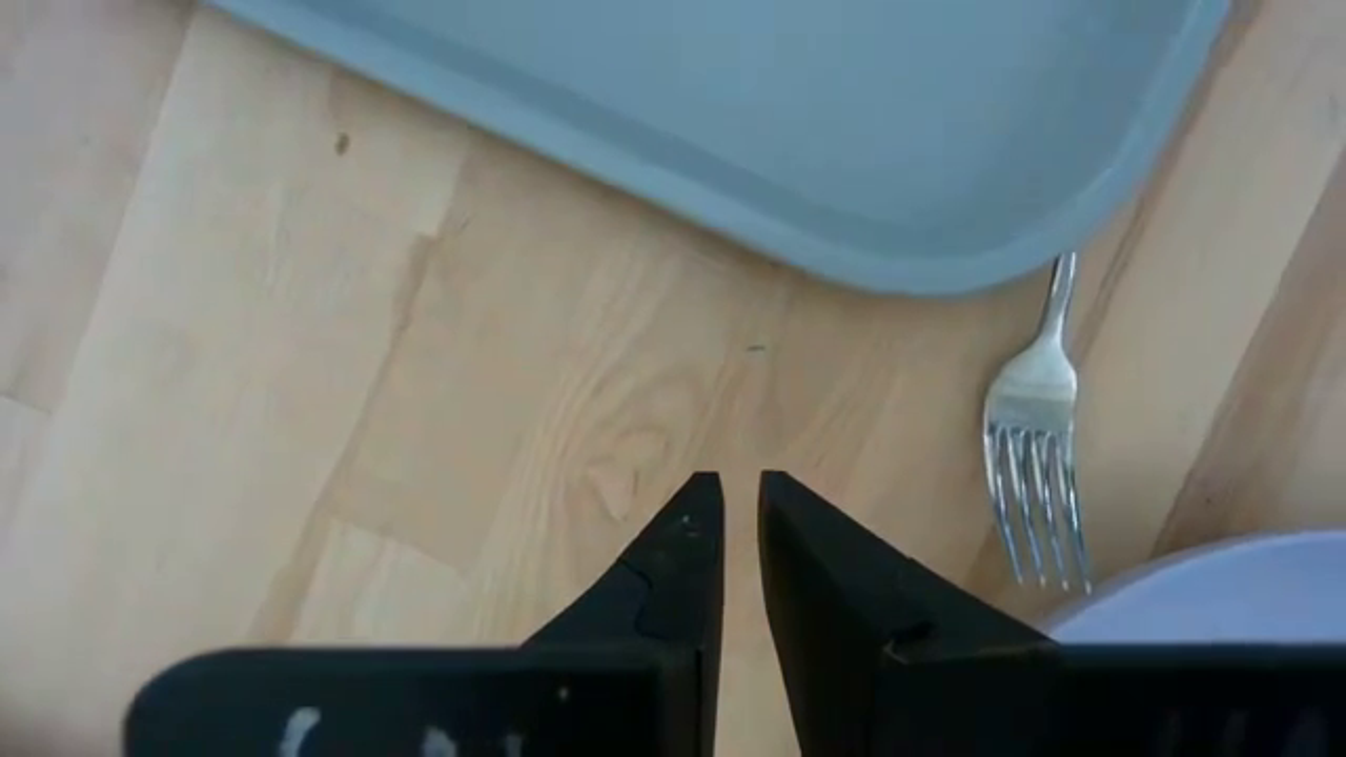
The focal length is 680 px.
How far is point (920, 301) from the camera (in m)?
0.198
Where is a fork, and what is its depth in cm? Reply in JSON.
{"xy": [1031, 398], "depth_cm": 19.9}
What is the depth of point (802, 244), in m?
0.187
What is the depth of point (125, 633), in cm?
20.3
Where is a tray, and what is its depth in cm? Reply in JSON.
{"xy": [909, 139], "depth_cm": 19.5}
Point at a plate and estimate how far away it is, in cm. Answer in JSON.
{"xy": [1250, 589], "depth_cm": 17.6}
